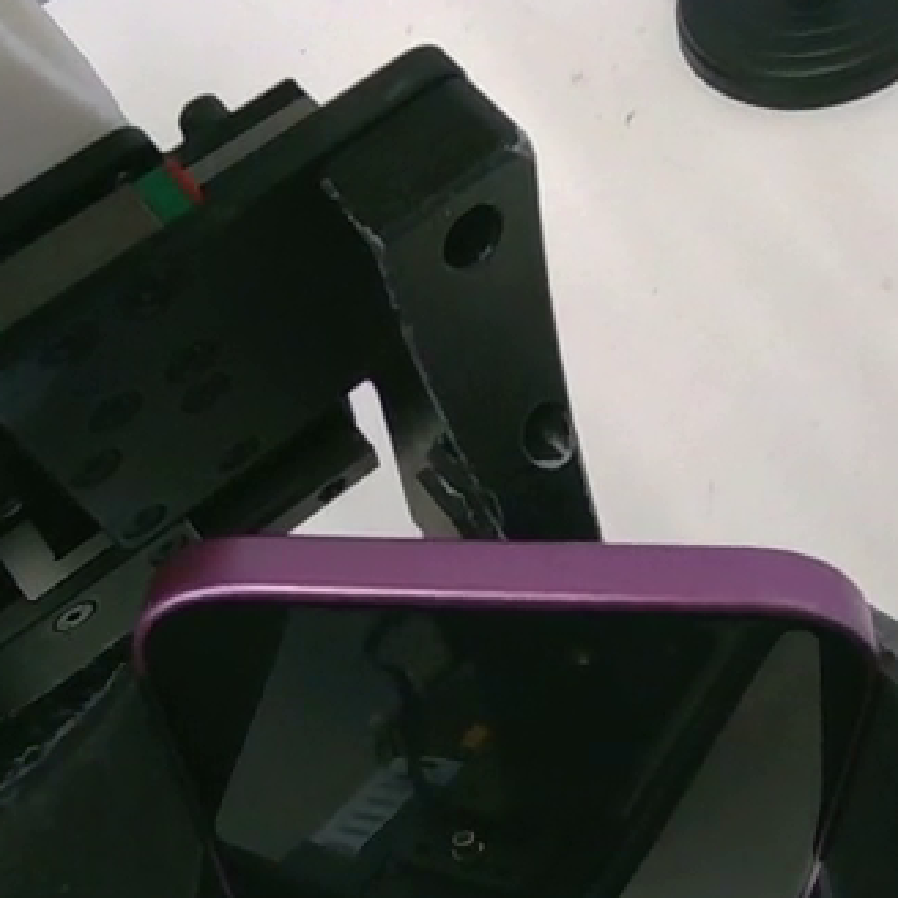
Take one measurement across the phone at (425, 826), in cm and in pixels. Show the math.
Real size ≈ 6.3 cm
Edges: (199, 821), (823, 837)
Size in the image = √((823 − 199)² + (837 − 821)²) = 624 px
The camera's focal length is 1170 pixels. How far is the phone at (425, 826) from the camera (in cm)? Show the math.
Depth = focal length × real size ÷ size in the image = 1170 × 6.3 ÷ 624 = 11.8 cm
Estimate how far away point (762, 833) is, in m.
0.12
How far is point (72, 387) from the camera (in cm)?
11.9
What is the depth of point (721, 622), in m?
0.10
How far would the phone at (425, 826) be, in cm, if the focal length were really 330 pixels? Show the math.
Depth = focal length × real size ÷ size in the image = 330 × 6.3 ÷ 624 = 3.3 cm
